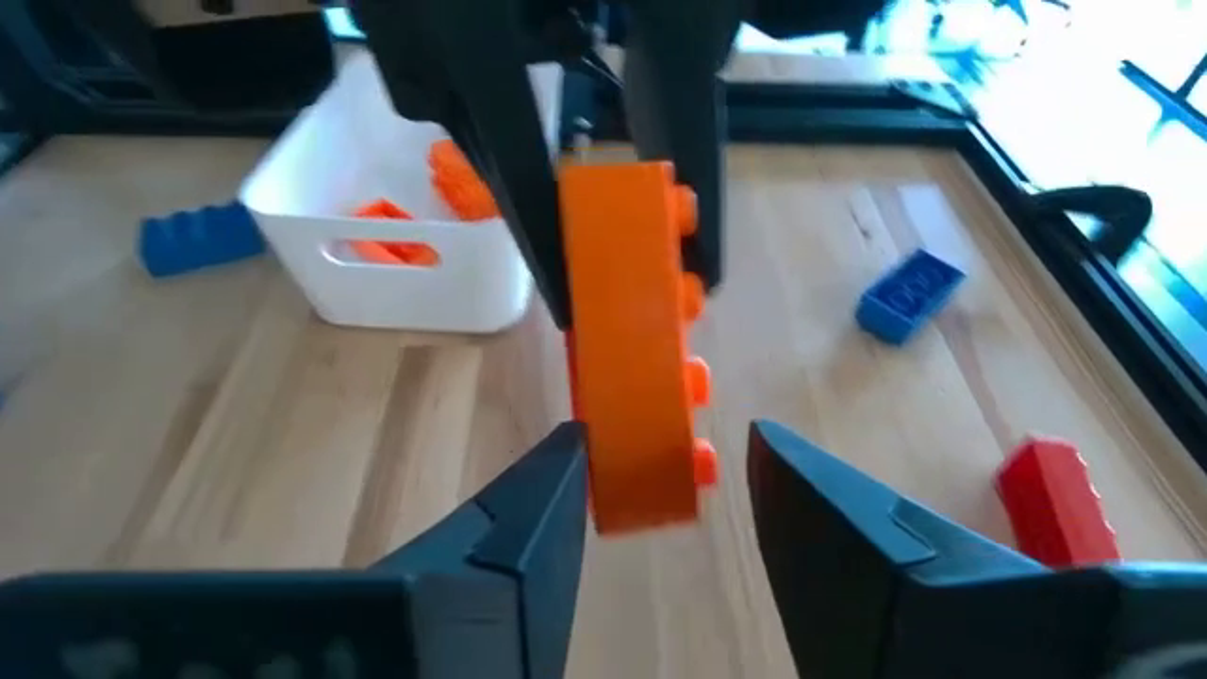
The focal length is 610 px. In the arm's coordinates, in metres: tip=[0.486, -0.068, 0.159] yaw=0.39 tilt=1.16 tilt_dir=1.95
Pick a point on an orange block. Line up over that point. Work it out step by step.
Orange block: at (638, 383)
Where the gripper would land: (671, 448)
Gap right in the image ≈ -0.006 m
Gap up in the image ≈ 0.009 m
Image right, in the arm's axes = (cos(yaw), sin(yaw)) = (cos(0.39), sin(0.39)) = (0.925, 0.380)
Image up, in the arm's axes = (-sin(yaw), cos(yaw)) = (-0.380, 0.925)
Move = gap right * image right + gap up * image up = -0.006 * (0.925, 0.380) + 0.009 * (-0.380, 0.925) = (-0.009, 0.006) m
New position = tip + move = (0.486, -0.068) + (-0.009, 0.006) = (0.477, -0.062) m
Length of the move = sqrt((-0.009)^2 + 0.006^2) = 0.011 m
Lined up to begin with (within 0.02 m)? 0.011 < 0.02, so yes
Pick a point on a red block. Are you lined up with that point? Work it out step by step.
Red block: at (1045, 489)
Where the gripper would land: (671, 448)
Gap right in the image ≈ 0.180 m
Gap up in the image ≈ 0.078 m (as if seen from straight overhead; perspective puts the point's pixel below the landing spot)
Image right, in the arm's axes = (cos(yaw), sin(yaw)) = (cos(0.39), sin(0.39)) = (0.925, 0.380)
Image up, in the arm's axes = (-sin(yaw), cos(yaw)) = (-0.380, 0.925)
Move = gap right * image right + gap up * image up = 0.180 * (0.925, 0.380) + 0.078 * (-0.380, 0.925) = (0.137, 0.141) m
New position = tip + move = (0.486, -0.068) + (0.137, 0.141) = (0.623, 0.073) m
Length of the move = sqrt(0.137^2 + 0.141^2) = 0.197 m
Lined up (within 0.02 m)? 0.197 >= 0.02, so no
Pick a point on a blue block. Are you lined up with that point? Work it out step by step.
Blue block: at (911, 291)
Where the gripper would land: (671, 448)
Gap right in the image ≈ 0.170 m
Gap up in the image ≈ 0.216 m
Image right, in the arm's axes = (cos(yaw), sin(yaw)) = (cos(0.39), sin(0.39)) = (0.925, 0.380)
Image up, in the arm's axes = (-sin(yaw), cos(yaw)) = (-0.380, 0.925)
Move = gap right * image right + gap up * image up = 0.170 * (0.925, 0.380) + 0.216 * (-0.380, 0.925) = (0.075, 0.264) m
New position = tip + move = (0.486, -0.068) + (0.075, 0.264) = (0.561, 0.196) m
Length of the move = sqrt(0.075^2 + 0.264^2) = 0.274 m
Lined up (within 0.02 m)? 0.274 >= 0.02, so no
